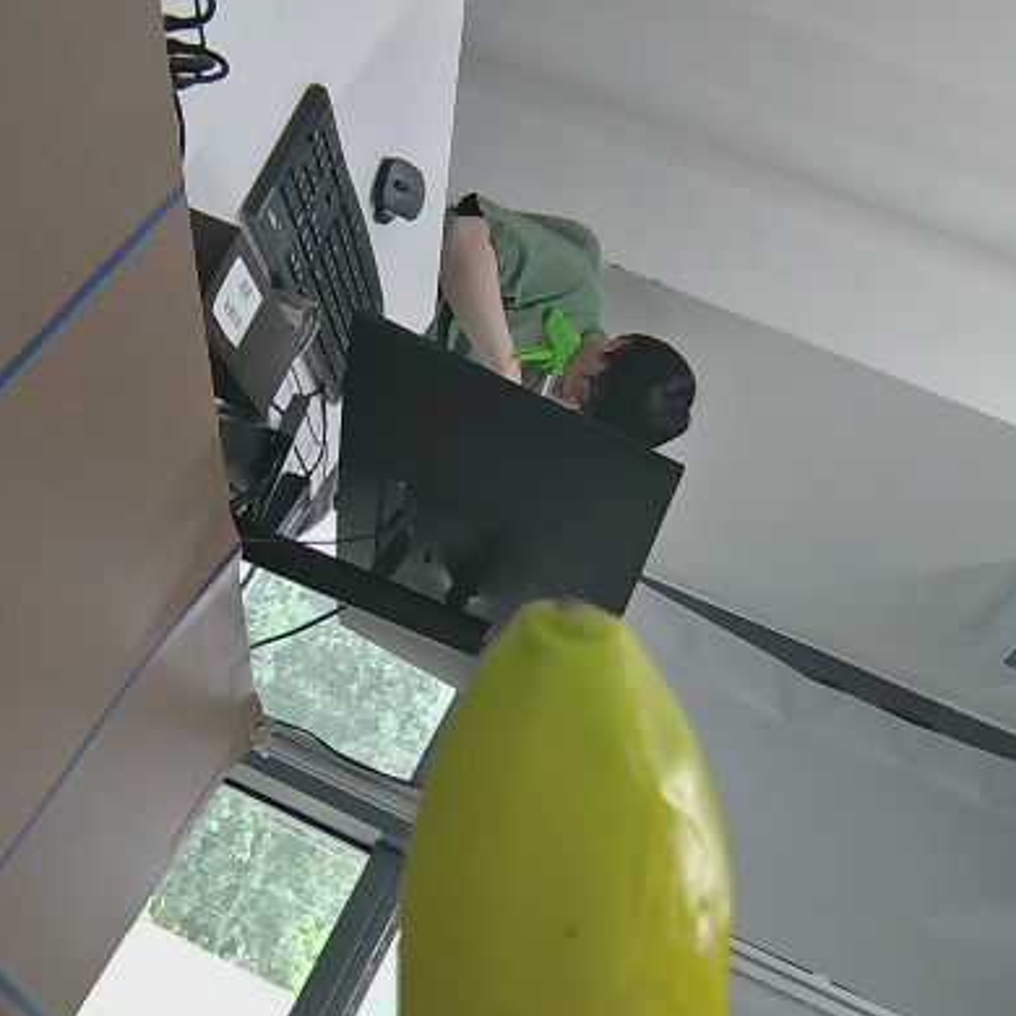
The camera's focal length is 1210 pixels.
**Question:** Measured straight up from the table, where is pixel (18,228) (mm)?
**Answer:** 0 mm

